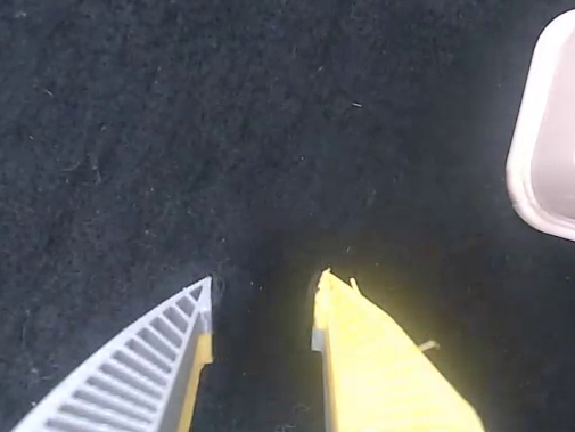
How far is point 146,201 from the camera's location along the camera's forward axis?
0.476 feet

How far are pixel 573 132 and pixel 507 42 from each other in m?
0.040

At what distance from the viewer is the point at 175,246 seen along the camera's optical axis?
146 millimetres

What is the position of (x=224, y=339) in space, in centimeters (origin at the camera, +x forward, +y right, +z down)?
(14.9, -1.8, 3.5)

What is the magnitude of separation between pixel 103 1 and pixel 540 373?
0.172 meters

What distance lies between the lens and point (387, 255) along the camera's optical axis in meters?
0.158

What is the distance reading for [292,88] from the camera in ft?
0.501

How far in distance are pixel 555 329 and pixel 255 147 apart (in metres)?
0.111

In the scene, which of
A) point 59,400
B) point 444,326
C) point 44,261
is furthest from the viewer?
point 444,326

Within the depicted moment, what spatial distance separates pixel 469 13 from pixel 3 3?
13.5 centimetres

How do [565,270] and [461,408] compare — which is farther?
[565,270]

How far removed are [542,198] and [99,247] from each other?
128mm

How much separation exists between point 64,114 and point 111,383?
83 mm

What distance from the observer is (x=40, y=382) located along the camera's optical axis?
140 millimetres

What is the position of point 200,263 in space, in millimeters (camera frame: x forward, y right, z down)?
(148, -25, 14)

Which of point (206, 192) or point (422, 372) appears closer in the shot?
point (422, 372)

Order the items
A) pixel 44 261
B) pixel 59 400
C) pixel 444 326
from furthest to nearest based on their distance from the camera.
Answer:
1. pixel 444 326
2. pixel 44 261
3. pixel 59 400

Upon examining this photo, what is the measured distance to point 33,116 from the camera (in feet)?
0.459

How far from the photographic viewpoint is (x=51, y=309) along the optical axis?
14.0 centimetres

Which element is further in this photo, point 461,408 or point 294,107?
point 294,107

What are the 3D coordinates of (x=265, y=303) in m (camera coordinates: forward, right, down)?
(0.151, -0.006, 0.026)

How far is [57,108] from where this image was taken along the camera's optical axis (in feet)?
0.462

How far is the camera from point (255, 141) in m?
0.151
